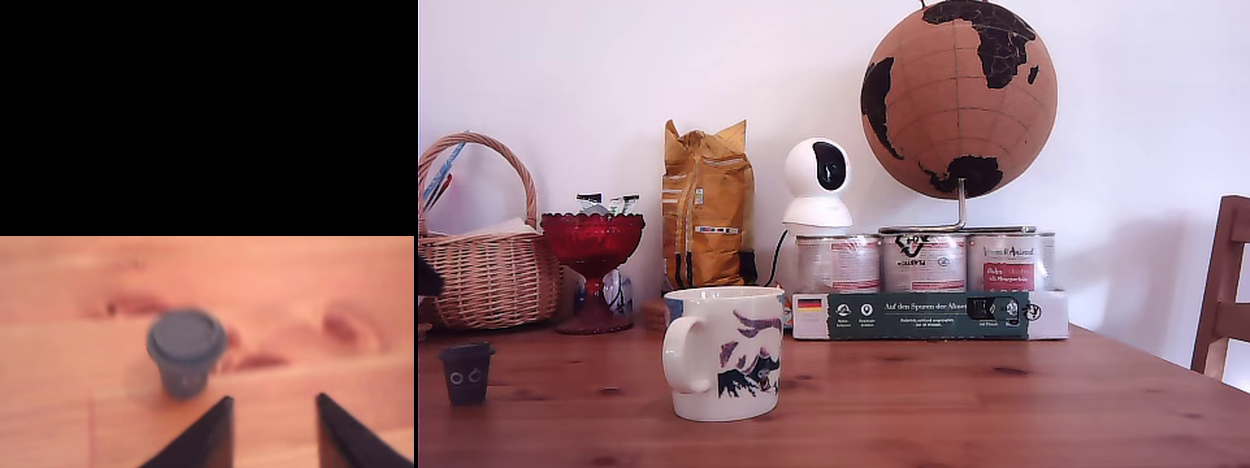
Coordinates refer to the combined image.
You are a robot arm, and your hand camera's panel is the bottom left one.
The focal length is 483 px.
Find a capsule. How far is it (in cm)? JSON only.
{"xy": [186, 351], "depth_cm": 21.4}
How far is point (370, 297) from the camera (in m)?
0.32
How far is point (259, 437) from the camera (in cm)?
24.0
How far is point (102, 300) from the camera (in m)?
0.29
